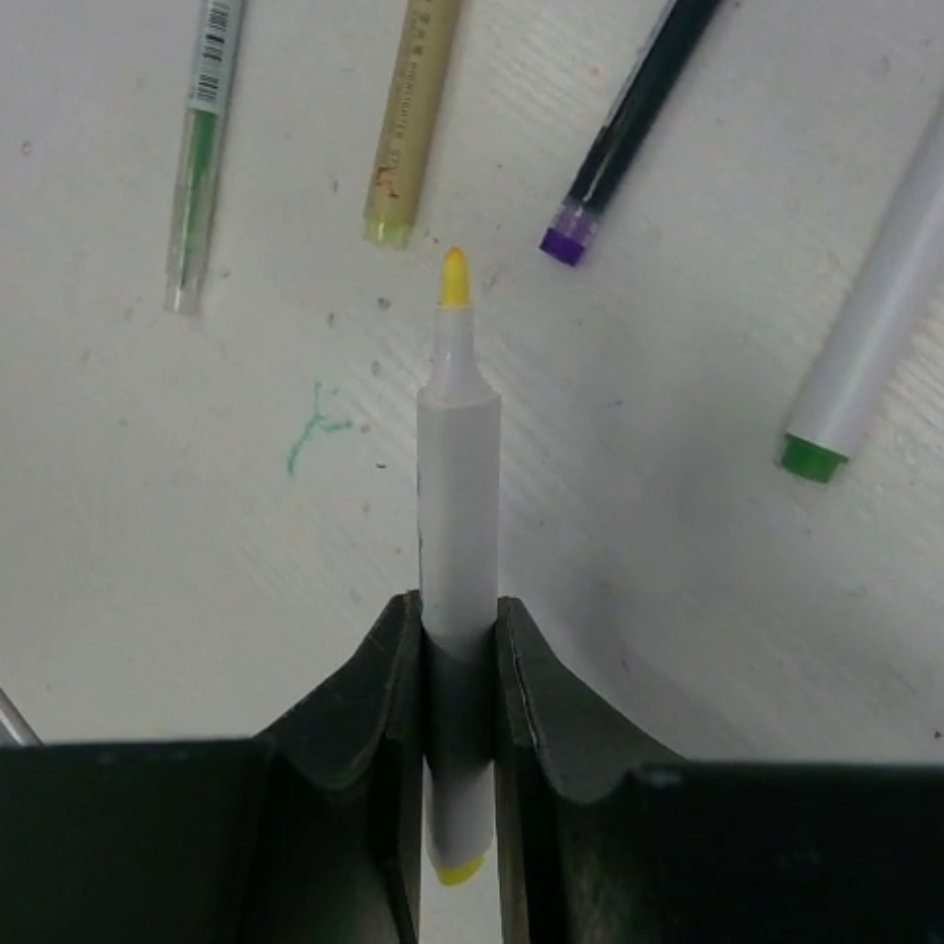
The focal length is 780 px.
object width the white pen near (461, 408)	1.3 cm.
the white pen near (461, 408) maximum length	10.7 cm.
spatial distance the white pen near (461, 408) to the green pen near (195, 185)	13.1 cm.
